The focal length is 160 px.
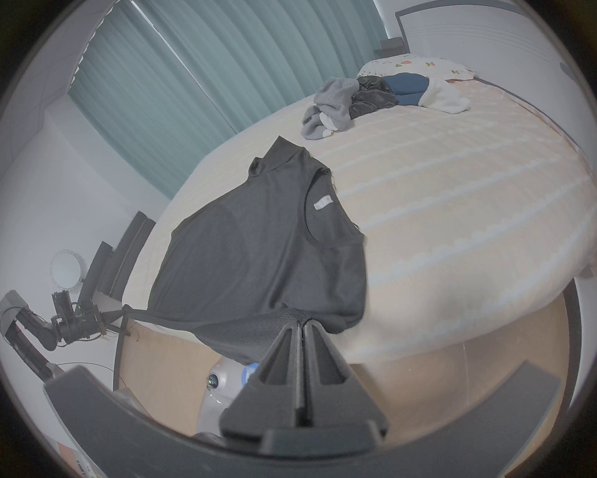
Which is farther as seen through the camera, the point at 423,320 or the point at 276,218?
the point at 276,218

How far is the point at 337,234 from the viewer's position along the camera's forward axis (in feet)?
0.72

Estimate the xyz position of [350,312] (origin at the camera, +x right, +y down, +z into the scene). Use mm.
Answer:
(57, 79, 161)

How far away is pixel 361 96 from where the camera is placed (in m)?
0.38

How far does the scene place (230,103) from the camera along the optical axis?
1.21 m

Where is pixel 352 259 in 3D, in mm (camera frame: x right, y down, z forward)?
(66, 25, 189)

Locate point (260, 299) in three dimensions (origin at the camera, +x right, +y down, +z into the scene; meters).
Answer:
(-0.053, 0.085, 0.216)

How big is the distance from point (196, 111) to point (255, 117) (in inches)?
25.45

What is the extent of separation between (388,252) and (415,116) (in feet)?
1.35

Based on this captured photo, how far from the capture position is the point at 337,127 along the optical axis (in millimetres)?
378

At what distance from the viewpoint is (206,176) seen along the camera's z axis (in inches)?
31.16

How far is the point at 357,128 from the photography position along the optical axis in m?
0.37

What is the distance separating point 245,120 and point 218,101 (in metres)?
0.34

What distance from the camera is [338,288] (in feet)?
0.59

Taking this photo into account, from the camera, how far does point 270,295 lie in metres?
0.21

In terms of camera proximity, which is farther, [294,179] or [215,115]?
[215,115]

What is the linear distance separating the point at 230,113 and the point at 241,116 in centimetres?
12.2

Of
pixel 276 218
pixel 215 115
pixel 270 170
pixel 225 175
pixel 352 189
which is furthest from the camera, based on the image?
pixel 215 115

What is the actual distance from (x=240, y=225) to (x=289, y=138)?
38.3cm

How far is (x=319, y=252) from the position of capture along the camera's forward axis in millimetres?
217

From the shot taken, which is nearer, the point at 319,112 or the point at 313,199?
the point at 313,199

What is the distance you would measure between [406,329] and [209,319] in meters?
0.28

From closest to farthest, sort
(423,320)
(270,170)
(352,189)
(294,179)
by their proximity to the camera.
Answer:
(423,320), (352,189), (294,179), (270,170)
